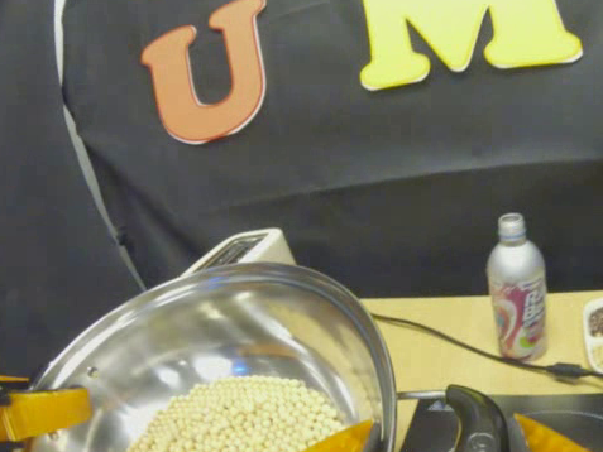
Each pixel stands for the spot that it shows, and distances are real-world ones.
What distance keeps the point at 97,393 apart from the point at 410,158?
0.603 m

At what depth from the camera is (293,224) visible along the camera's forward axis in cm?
82.4

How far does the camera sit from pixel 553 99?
1.699 feet

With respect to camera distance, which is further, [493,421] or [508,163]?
[508,163]

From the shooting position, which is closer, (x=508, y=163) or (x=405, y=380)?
(x=405, y=380)

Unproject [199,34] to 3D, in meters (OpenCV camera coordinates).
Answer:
(-0.247, -0.444, 0.743)

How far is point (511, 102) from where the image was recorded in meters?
0.556

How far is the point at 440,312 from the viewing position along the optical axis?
577mm

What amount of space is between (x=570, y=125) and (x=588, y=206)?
159 millimetres

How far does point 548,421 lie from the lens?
0.268 m

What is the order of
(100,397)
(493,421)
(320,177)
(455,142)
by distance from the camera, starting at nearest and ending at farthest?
(493,421)
(100,397)
(455,142)
(320,177)

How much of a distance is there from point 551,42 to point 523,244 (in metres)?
0.397

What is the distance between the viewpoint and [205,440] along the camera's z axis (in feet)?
0.709

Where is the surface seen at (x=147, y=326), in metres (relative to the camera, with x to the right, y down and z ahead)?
(-0.123, 0.080, 0.289)

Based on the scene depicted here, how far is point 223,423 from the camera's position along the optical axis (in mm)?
224

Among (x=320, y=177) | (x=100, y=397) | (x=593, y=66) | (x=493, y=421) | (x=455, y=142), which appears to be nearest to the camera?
(x=493, y=421)

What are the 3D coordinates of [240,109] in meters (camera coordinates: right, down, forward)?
(-0.131, -0.256, 0.766)

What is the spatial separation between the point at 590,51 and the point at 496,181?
301mm

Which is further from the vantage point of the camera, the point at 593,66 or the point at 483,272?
the point at 483,272

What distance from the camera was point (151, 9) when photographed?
768 mm

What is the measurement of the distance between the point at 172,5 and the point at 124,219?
0.587 meters

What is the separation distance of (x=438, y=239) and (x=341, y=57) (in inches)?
16.27

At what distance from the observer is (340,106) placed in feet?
2.283
